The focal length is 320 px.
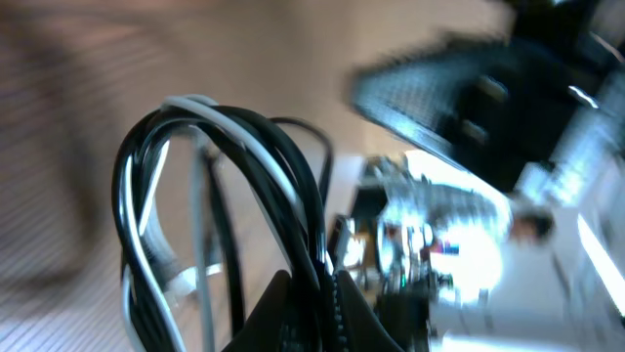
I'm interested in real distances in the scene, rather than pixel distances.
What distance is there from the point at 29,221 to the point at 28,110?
1.82 inches

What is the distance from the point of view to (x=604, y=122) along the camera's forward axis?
137 mm

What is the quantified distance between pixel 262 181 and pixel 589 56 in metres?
0.154

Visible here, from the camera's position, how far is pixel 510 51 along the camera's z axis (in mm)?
139

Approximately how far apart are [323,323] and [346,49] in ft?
2.242

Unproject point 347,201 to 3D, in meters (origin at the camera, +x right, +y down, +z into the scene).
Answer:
(0.072, 0.057, 0.712)

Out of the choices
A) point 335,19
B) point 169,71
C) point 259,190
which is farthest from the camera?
point 335,19

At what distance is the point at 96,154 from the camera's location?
159mm

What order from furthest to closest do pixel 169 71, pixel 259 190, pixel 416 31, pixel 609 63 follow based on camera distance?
pixel 416 31 → pixel 169 71 → pixel 609 63 → pixel 259 190

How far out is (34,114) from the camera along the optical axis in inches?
5.24

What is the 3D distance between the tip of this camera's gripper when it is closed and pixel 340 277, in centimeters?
1.3

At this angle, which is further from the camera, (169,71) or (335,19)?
(335,19)

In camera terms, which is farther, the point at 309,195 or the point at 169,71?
the point at 169,71

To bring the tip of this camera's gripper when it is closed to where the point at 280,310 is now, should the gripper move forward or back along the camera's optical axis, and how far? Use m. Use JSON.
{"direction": "back", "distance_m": 0.026}

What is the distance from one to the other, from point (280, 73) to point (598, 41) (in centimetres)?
28.9

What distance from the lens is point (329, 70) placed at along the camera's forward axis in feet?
1.842

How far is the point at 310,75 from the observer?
0.465m

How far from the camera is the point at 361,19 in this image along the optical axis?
0.740 meters

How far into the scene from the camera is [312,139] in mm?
478

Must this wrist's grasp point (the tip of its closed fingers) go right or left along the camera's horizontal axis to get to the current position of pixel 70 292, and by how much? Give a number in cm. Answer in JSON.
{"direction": "left", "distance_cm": 11.4}

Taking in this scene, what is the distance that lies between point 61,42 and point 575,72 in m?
0.231

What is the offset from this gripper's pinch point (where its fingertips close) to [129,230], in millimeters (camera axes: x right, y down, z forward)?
(-84, -9, 50)

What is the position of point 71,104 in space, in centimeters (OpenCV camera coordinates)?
(-11.4, -3.4, 14.7)

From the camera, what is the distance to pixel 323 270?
86 millimetres

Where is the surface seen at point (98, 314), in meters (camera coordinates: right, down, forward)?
(-0.111, 0.071, 0.161)

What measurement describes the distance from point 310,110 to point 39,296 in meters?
0.379
